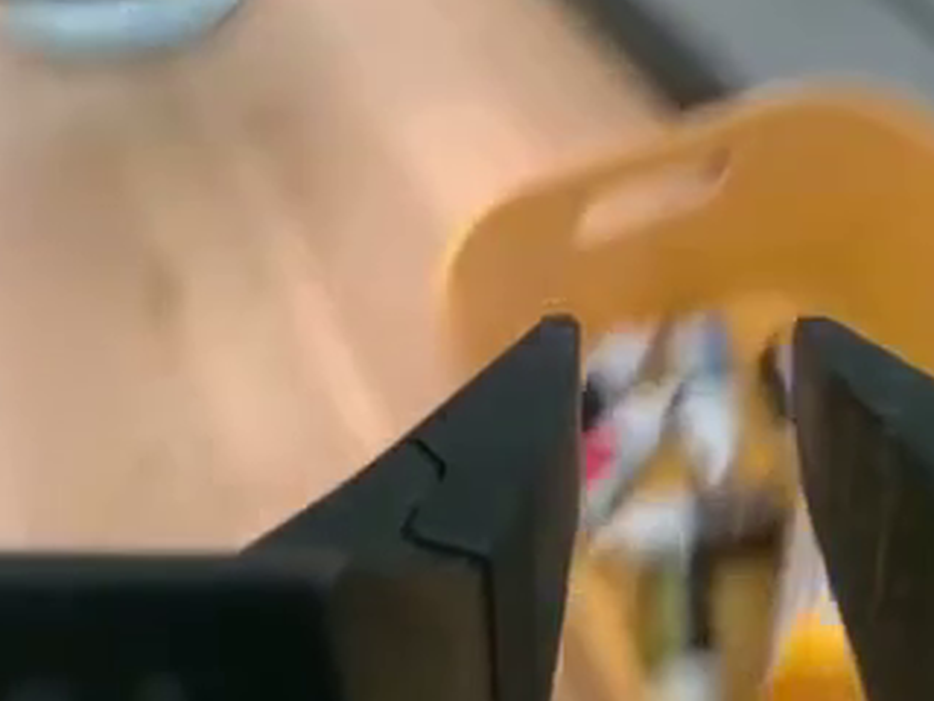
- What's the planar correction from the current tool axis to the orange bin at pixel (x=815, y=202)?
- 2.2 in to the right, 1.6 in down
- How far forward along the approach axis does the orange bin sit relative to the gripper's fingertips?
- 6.5 in
